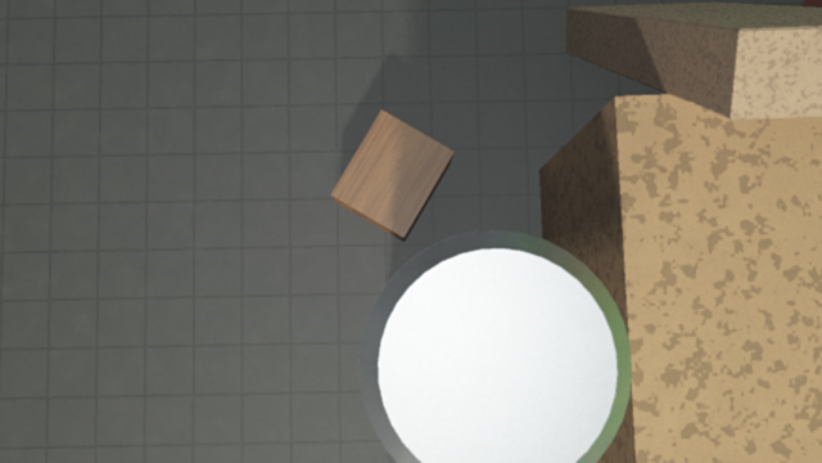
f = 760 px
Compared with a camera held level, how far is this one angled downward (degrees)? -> 85°
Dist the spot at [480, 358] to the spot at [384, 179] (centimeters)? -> 12.3 cm
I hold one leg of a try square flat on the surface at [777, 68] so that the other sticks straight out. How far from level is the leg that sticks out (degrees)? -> 67°
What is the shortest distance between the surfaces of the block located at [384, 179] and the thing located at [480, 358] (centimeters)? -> 1.1 cm
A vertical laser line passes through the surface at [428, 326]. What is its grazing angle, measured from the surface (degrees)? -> 90°
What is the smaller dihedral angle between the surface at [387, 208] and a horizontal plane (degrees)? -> 0°
